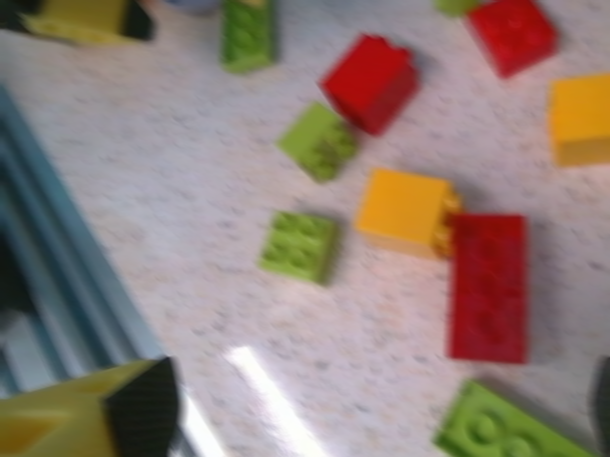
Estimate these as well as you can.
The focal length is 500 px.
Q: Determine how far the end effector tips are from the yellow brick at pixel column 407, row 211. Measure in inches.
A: 5.3 in
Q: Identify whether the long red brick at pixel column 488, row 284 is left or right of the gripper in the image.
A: Right
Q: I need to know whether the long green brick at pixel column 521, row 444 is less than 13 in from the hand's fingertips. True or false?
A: True
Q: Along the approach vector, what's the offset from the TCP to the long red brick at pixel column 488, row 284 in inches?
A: 4.3 in
